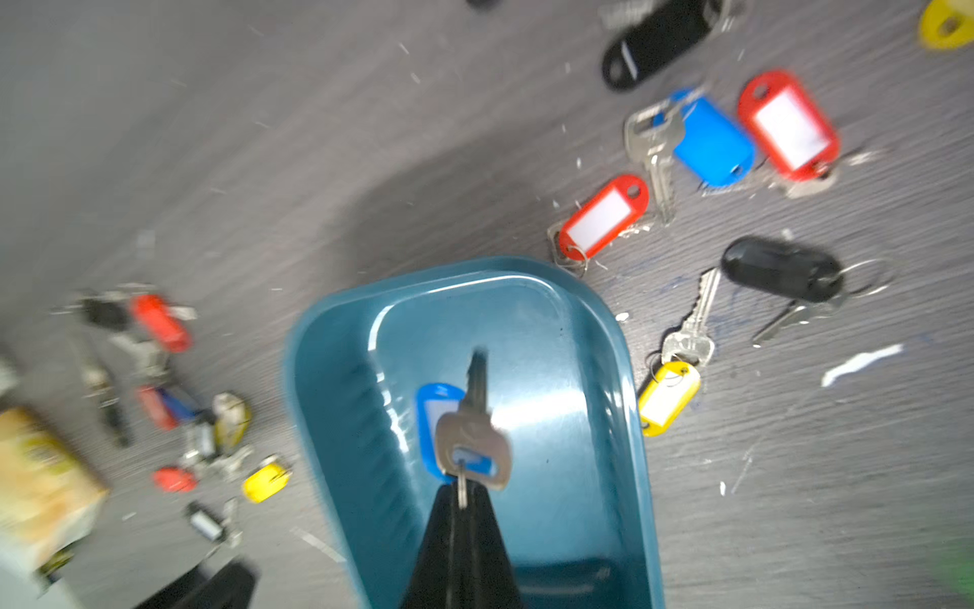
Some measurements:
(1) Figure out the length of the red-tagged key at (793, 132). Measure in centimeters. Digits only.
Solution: 4.9
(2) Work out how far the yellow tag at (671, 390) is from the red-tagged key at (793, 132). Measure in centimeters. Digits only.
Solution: 12.3
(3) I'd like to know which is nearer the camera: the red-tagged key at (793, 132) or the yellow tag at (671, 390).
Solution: red-tagged key
